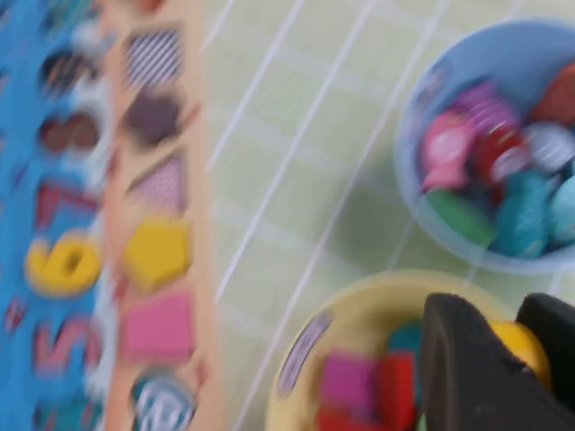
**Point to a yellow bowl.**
[359, 314]

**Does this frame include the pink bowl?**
no

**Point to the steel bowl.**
I can't answer that: there isn't a steel bowl in the photo.

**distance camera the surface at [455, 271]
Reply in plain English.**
Around 30 centimetres.

